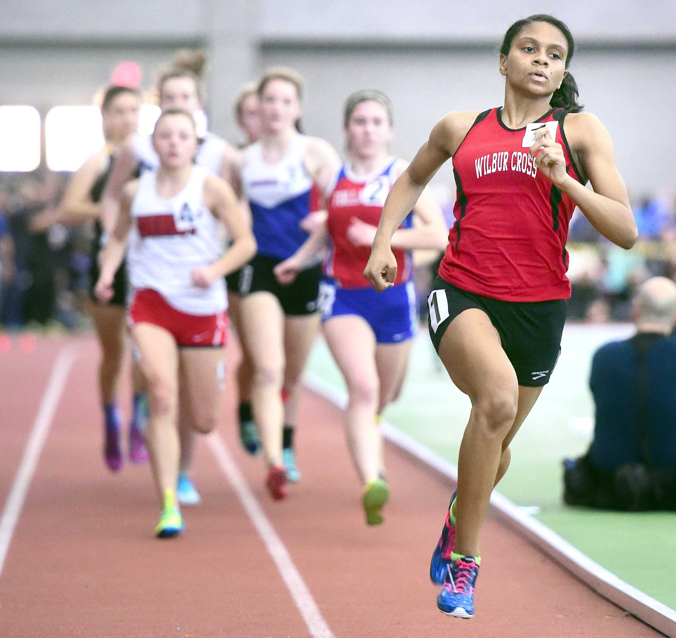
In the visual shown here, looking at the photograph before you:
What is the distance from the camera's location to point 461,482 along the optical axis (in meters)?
8.48

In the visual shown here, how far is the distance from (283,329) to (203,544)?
9.41 feet

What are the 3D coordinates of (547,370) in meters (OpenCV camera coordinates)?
(0.77, 0.19, 8.80)

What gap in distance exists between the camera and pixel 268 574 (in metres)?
11.3

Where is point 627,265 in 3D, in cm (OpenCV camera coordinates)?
(499, -92, 4150)

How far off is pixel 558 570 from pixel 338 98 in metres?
38.4

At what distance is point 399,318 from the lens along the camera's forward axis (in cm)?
1315

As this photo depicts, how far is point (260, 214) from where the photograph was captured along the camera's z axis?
14.8m

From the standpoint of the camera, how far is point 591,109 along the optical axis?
50.5 metres

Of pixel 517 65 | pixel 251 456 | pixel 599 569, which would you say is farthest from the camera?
pixel 251 456

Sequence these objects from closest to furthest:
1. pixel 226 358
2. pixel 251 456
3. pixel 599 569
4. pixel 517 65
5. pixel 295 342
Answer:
pixel 517 65 → pixel 599 569 → pixel 295 342 → pixel 251 456 → pixel 226 358

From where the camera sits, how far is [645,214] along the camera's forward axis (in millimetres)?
43156

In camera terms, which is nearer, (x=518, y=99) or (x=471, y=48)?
(x=518, y=99)

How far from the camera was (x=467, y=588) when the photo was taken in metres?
8.23

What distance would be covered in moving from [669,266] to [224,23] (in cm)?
1185

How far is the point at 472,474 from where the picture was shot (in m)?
8.37

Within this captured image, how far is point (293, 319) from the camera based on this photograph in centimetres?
1498

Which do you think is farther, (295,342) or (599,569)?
(295,342)

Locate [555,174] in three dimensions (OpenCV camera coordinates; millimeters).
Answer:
(685, -454, 7566)

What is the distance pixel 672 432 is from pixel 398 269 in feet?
5.63

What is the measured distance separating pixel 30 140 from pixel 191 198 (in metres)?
38.3

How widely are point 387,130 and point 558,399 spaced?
11.5 m

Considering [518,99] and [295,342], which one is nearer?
[518,99]
